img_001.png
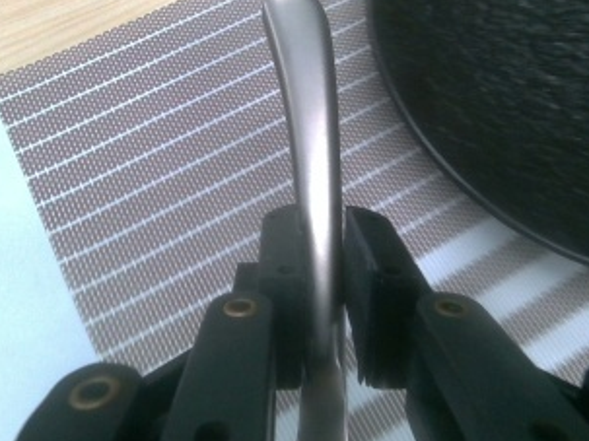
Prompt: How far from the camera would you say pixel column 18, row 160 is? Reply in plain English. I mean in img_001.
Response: Seen from the camera, pixel column 18, row 160 lies at a depth of 16.4 centimeters.

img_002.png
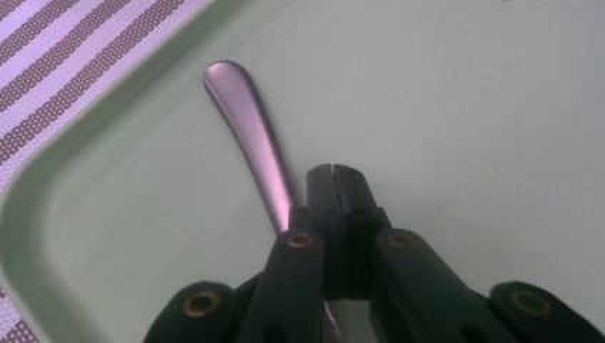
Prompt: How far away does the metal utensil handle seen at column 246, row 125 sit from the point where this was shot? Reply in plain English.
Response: In camera coordinates, the metal utensil handle seen at column 246, row 125 has a depth of 12.2 centimeters.

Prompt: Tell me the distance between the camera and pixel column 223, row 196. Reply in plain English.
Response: Pixel column 223, row 196 lies at roughly 11.9 centimeters from the camera.

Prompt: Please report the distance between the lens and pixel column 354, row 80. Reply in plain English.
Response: Pixel column 354, row 80 sits 12.9 centimeters from the camera.

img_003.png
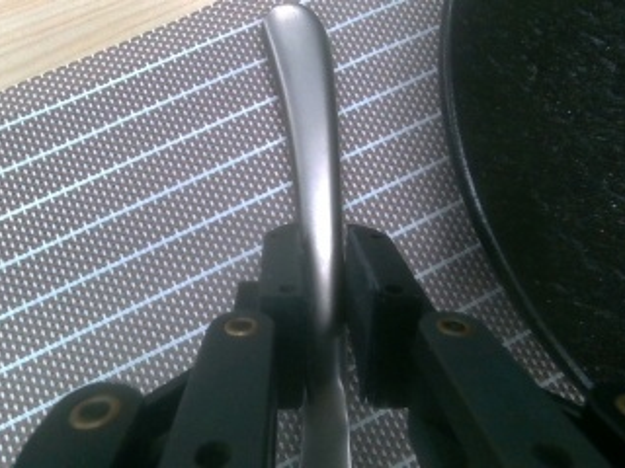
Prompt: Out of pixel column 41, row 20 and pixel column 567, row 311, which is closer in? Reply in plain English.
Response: Comparing how far pixel column 41, row 20 and pixel column 567, row 311 are from the camera, the nearer is pixel column 567, row 311.

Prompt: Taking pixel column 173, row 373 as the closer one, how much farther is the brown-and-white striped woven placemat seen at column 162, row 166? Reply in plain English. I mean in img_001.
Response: The brown-and-white striped woven placemat seen at column 162, row 166 is more remote from the camera than pixel column 173, row 373 by 9.8 centimeters.

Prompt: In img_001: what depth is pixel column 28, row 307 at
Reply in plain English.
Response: The photo places pixel column 28, row 307 at a depth of 15.1 centimeters.

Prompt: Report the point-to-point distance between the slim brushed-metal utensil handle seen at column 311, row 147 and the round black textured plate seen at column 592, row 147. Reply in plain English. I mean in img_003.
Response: The distance of the slim brushed-metal utensil handle seen at column 311, row 147 from the round black textured plate seen at column 592, row 147 is about 7.2 centimeters.

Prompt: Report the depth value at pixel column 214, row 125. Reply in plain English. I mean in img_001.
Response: Judging by eye, pixel column 214, row 125 is 17.2 centimeters from the camera.

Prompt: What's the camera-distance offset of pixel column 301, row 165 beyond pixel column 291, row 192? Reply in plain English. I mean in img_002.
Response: Pixel column 301, row 165 is farther from the camera than pixel column 291, row 192 by 2.1 centimeters.

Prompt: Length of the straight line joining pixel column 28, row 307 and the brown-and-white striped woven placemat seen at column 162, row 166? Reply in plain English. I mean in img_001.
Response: Going straight from pixel column 28, row 307 to the brown-and-white striped woven placemat seen at column 162, row 166 covers 7.2 centimeters.

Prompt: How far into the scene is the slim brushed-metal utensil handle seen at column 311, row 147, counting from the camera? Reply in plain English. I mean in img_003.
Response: From the lens, the slim brushed-metal utensil handle seen at column 311, row 147 is about 10.2 centimeters away.

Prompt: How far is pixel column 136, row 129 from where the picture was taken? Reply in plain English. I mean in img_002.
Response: Pixel column 136, row 129 lies at roughly 12.8 centimeters from the camera.

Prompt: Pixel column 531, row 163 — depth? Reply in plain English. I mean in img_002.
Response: The distance between the lens and pixel column 531, row 163 is 11.6 centimeters.

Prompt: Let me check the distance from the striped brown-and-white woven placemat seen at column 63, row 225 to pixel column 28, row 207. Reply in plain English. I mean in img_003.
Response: From the striped brown-and-white woven placemat seen at column 63, row 225 to pixel column 28, row 207 it is 1.1 centimeters.

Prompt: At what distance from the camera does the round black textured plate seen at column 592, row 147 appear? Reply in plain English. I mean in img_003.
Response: The photo places the round black textured plate seen at column 592, row 147 at a depth of 11.3 centimeters.

